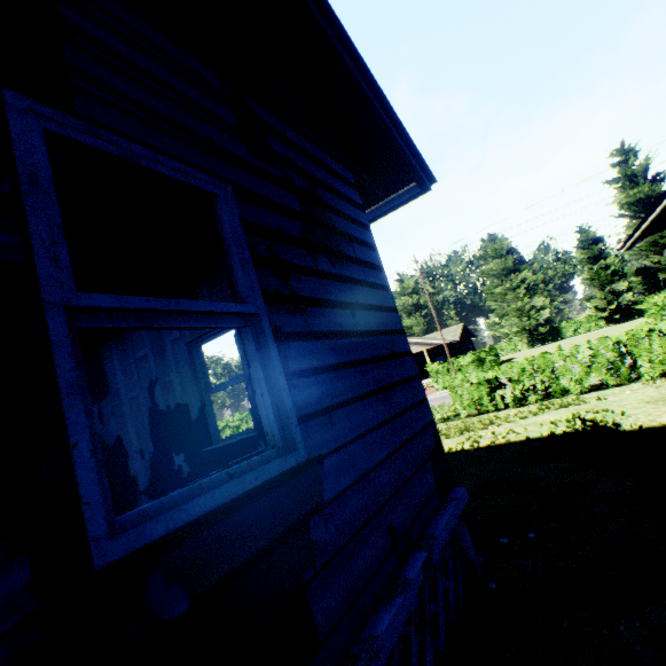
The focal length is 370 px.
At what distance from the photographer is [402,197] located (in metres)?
4.85

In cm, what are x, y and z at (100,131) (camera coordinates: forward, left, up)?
(151, 96, 83)

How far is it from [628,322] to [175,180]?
70744 millimetres

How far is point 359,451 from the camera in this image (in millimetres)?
2327

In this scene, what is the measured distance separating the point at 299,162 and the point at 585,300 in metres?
74.5

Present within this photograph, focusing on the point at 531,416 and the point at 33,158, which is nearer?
the point at 33,158

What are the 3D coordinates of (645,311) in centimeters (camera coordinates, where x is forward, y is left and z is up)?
(2710, -2248, 151)

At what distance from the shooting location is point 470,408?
622 inches

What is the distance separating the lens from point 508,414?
13.6 metres

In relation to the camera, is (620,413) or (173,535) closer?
(173,535)

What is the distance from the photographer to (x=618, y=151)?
67.0 meters

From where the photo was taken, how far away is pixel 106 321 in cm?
131

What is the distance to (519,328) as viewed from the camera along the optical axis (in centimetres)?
6593

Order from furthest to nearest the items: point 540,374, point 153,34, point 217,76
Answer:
point 540,374 → point 217,76 → point 153,34

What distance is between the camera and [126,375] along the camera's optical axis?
6071mm

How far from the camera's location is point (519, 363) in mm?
15090

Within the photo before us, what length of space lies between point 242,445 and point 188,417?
1.10 m

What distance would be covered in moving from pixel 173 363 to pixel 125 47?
428 cm

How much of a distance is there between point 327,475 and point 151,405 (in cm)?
471

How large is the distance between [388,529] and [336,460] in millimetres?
636

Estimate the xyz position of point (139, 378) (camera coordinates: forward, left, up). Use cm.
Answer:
(588, 317, -76)

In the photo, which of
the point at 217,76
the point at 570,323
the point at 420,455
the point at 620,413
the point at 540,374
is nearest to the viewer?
the point at 217,76

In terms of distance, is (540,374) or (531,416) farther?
(540,374)
